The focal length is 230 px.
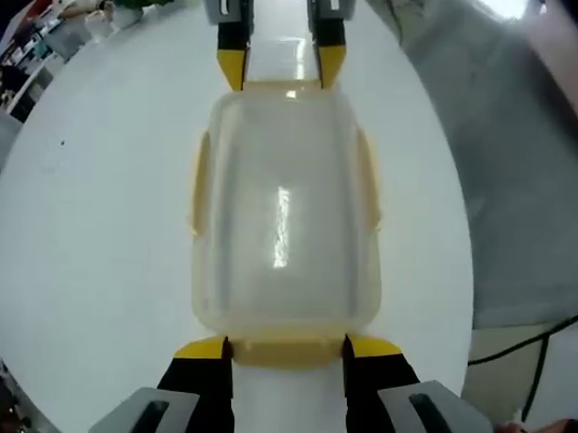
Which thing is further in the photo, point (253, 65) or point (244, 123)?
point (253, 65)

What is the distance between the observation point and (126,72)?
290 mm

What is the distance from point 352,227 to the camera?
161mm

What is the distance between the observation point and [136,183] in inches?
8.01

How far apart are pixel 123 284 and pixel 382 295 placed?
0.770 feet

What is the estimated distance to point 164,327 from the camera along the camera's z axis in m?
0.158

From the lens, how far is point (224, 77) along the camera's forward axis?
25.3 centimetres

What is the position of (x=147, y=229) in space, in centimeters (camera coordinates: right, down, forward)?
(-13.3, 1.1, 18.7)

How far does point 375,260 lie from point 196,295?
0.487 feet

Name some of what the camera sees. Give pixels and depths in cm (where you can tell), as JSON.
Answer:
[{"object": "container", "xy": [283, 217], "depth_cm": 16.4}, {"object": "round white table", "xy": [83, 241]}]

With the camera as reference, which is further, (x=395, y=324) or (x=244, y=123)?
(x=244, y=123)

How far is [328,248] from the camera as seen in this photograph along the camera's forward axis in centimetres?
15.6

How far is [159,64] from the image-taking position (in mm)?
284

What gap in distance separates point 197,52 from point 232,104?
21.1cm

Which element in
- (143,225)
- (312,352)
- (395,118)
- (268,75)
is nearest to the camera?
(312,352)

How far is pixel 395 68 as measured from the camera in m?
0.266

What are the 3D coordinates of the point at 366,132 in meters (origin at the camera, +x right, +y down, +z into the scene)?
(0.081, -0.089, 0.220)

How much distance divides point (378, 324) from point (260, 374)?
102 millimetres
